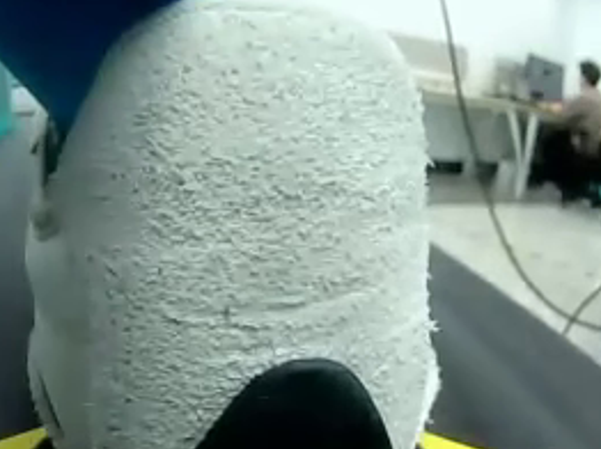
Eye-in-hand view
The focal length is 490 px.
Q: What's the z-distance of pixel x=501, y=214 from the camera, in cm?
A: approximately 315.4 centimeters
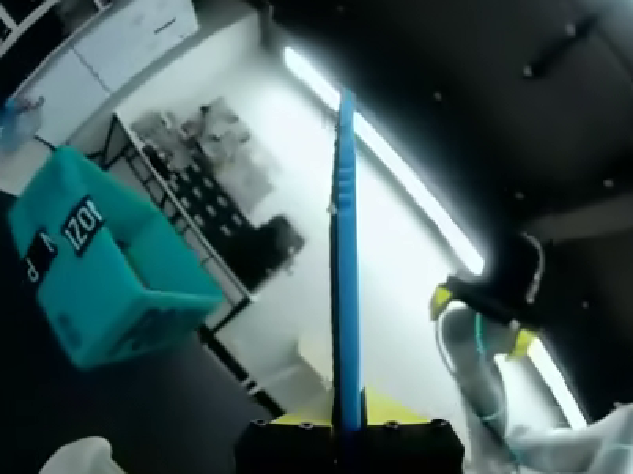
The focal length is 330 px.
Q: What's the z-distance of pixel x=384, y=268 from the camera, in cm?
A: approximately 318.0 centimeters
